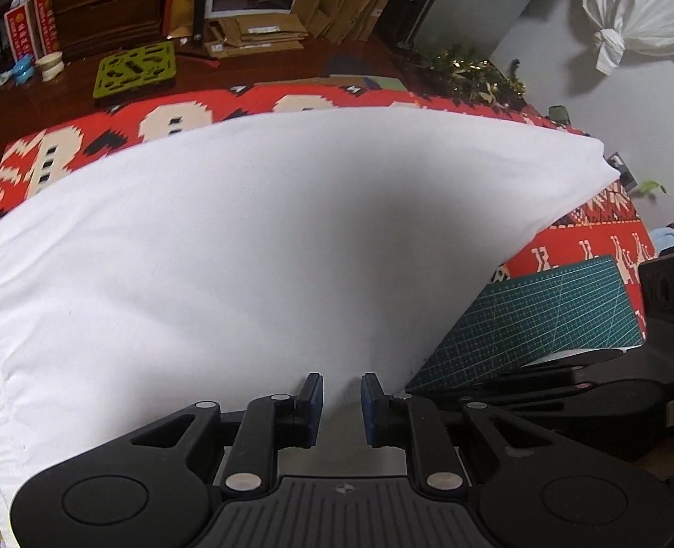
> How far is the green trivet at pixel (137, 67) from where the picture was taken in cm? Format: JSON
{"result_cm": 89.9}
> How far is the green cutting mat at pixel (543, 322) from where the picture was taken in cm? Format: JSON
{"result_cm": 28.0}
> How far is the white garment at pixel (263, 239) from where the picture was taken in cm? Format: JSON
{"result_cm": 22.4}
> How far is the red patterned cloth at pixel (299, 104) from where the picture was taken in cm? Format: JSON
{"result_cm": 31.6}
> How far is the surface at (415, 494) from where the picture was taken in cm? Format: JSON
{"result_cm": 5.3}
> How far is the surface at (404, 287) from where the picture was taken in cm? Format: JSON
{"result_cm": 24.4}
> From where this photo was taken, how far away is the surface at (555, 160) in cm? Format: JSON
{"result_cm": 40.3}
